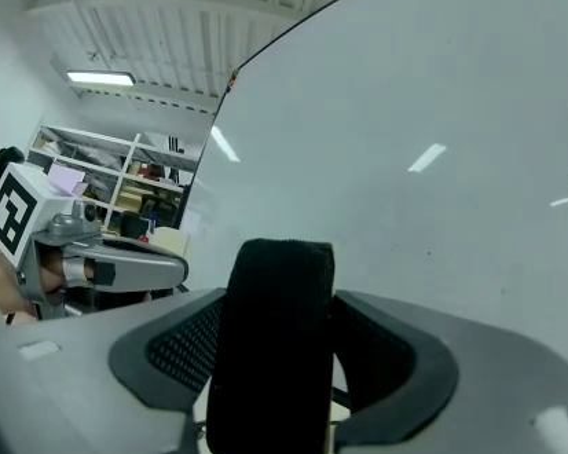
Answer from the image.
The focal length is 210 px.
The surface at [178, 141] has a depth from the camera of 140 in.
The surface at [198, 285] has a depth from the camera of 20 in.
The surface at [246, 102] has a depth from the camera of 23 in.
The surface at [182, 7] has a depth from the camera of 46 in.
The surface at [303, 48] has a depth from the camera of 18 in.
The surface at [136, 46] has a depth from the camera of 68 in.
